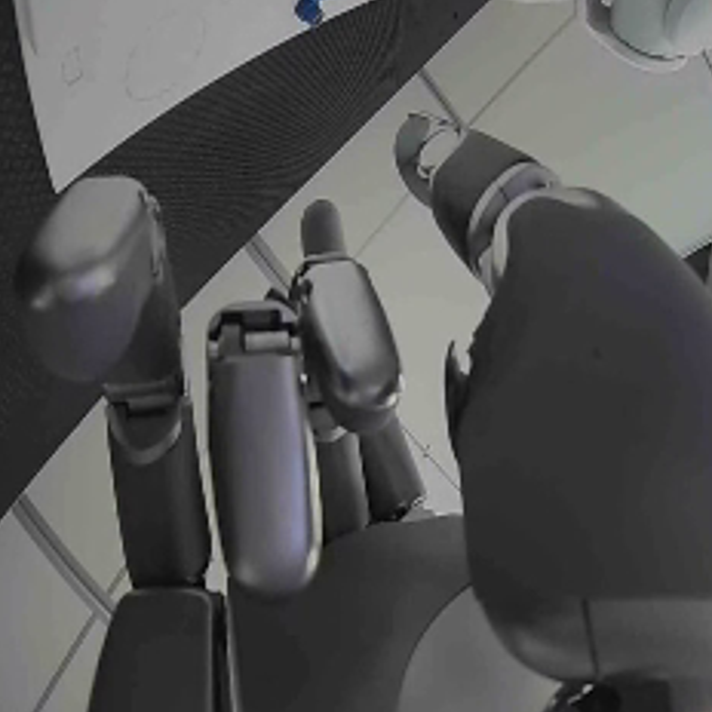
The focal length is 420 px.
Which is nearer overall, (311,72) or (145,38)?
(145,38)

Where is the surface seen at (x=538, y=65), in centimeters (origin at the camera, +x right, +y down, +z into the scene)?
(67.6, -88.4, 130.7)

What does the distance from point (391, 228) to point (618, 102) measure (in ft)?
3.23

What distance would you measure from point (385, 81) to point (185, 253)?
55.1cm

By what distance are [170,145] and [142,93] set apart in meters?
0.10

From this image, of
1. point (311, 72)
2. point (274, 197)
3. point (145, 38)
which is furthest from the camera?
point (274, 197)

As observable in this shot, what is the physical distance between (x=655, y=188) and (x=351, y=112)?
47.57 inches

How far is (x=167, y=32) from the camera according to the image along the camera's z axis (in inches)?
8.16

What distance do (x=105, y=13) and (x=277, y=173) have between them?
57.6cm

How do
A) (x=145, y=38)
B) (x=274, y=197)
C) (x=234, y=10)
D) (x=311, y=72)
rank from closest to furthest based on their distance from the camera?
(x=145, y=38), (x=234, y=10), (x=311, y=72), (x=274, y=197)

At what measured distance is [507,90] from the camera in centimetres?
141.4

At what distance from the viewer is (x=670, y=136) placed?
1104 millimetres

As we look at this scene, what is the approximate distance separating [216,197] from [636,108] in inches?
56.61

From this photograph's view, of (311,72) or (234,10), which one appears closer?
(234,10)

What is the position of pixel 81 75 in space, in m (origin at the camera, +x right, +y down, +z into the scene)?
(-0.152, -0.110, 0.177)

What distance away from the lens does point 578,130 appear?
1.31m

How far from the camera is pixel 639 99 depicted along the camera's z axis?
112.0 centimetres

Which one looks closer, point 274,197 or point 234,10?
point 234,10

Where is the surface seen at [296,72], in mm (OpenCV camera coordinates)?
(-79, -260, 438)

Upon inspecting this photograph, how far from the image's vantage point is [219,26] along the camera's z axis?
24.6 centimetres

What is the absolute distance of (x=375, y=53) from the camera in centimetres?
62.7

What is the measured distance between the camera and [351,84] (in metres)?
0.66

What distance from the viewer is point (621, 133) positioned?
3.993ft
